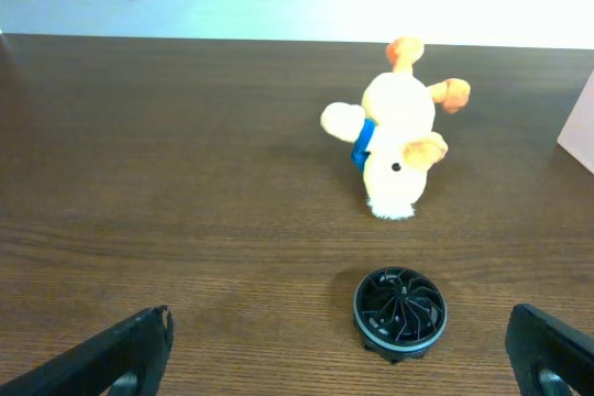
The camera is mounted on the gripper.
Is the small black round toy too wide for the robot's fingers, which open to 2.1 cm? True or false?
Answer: True
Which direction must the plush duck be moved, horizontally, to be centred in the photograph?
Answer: left
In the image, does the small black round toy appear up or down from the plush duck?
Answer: down
